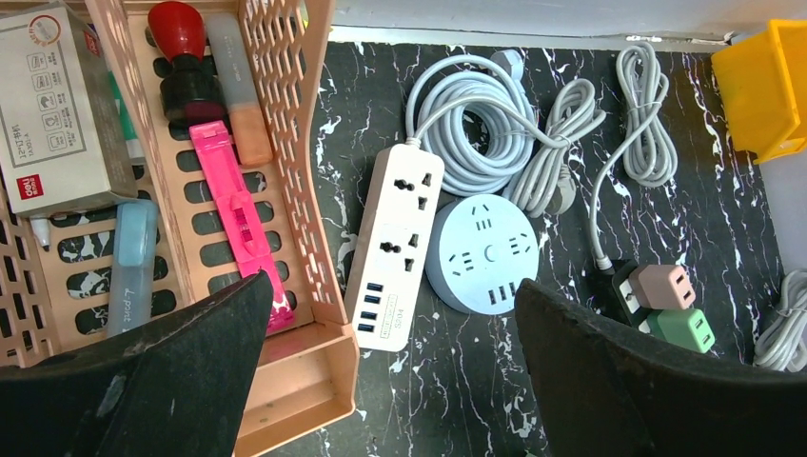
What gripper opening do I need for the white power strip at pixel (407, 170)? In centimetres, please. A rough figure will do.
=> 5 cm
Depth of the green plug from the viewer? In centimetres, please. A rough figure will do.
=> 40 cm
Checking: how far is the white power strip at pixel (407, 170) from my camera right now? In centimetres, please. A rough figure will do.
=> 32 cm
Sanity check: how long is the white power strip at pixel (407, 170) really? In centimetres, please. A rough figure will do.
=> 16 cm
